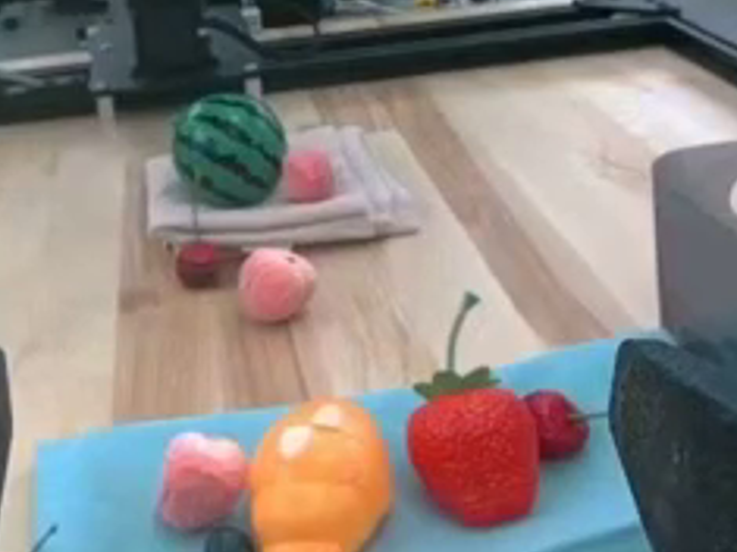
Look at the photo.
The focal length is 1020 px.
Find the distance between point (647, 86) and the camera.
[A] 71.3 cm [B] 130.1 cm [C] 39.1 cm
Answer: [A]
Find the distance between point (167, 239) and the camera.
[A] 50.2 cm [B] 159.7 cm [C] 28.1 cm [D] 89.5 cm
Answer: [A]
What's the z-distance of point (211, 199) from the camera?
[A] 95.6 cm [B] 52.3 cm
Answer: [B]
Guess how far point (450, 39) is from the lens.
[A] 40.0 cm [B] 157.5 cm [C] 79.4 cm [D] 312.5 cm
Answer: [C]
